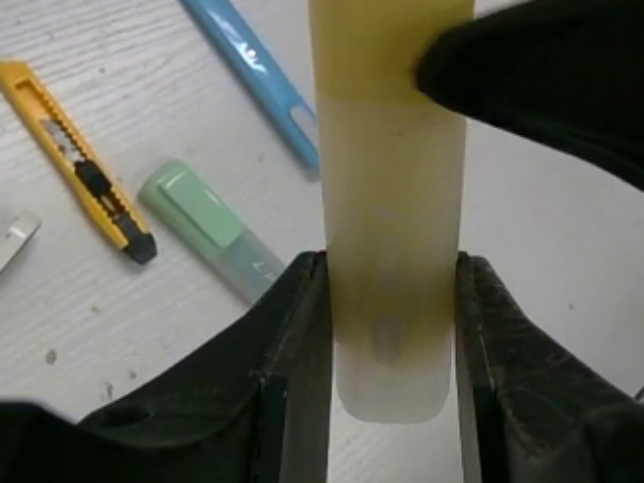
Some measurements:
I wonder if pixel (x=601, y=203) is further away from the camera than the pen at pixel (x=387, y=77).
yes
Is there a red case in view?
no
